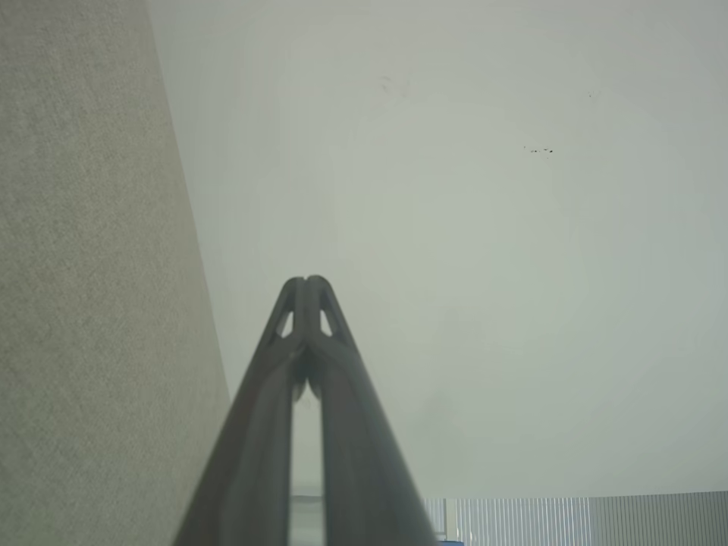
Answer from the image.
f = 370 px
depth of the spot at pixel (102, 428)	21.4 cm.
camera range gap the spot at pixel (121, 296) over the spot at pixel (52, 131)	6.5 cm.
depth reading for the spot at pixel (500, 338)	67.0 cm.
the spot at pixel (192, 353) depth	36.2 cm.
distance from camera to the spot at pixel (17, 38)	13.8 cm.
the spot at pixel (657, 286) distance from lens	61.7 cm.
